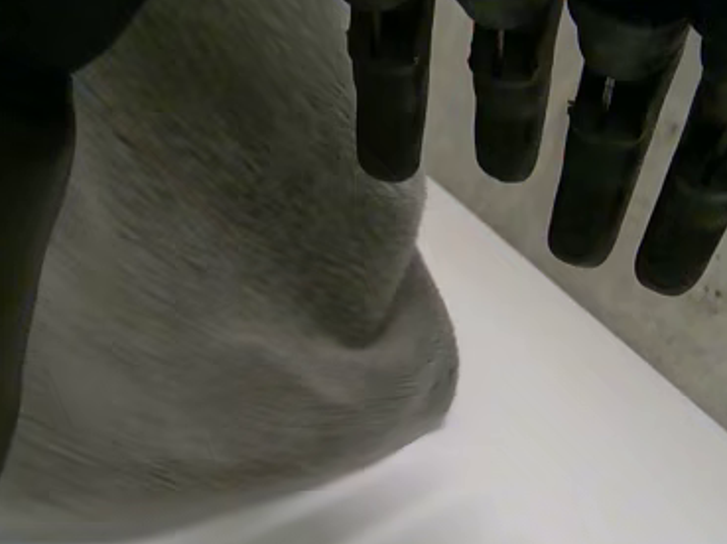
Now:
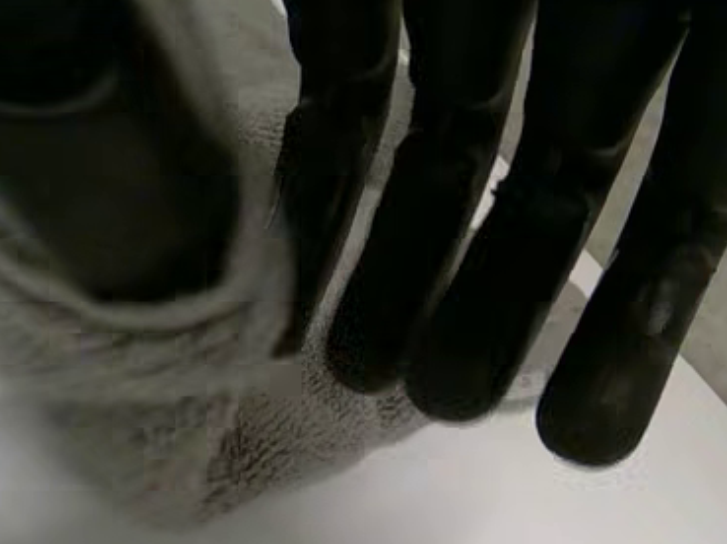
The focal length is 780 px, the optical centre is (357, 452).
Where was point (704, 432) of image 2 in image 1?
[726, 473]
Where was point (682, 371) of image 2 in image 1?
[698, 419]
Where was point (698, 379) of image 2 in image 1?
[714, 425]
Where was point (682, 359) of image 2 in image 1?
[697, 409]
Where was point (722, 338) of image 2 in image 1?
out of view
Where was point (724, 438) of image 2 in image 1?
out of view
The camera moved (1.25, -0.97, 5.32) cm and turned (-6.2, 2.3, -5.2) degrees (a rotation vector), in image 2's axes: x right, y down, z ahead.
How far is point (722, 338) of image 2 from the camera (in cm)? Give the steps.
Match in image 1: out of view, so can't triangulate
Estimated depth ~ 58.1 cm
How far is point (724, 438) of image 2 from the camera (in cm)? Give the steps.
Match in image 1: out of view, so can't triangulate
Estimated depth ~ 55.9 cm
